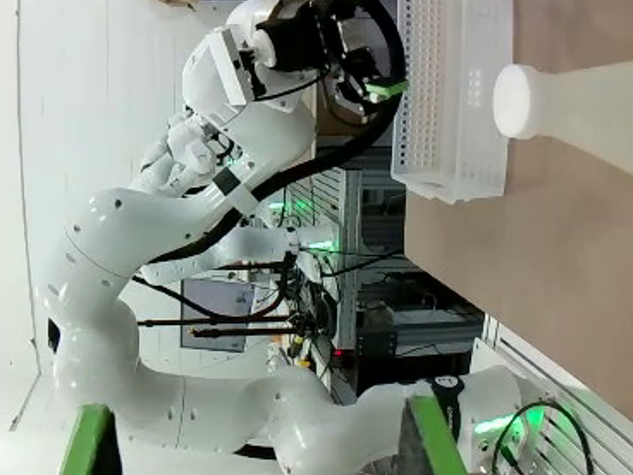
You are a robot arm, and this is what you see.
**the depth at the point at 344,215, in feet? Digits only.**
6.4

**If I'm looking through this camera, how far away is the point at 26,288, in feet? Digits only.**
14.1

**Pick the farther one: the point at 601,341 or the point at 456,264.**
point at 456,264

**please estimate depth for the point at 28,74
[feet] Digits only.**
12.9

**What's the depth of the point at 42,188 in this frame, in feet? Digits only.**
13.7

